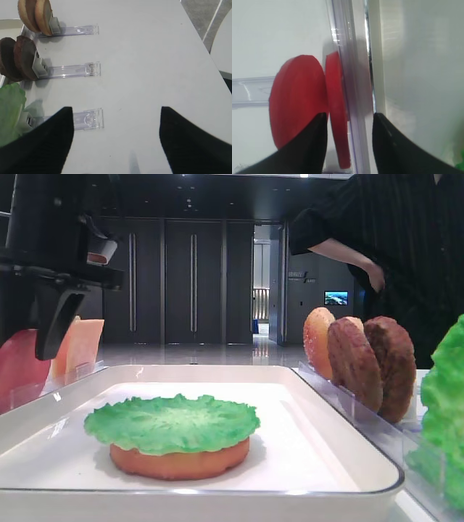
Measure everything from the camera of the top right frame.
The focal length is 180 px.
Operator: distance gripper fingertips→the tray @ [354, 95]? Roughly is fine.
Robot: 0.06 metres.
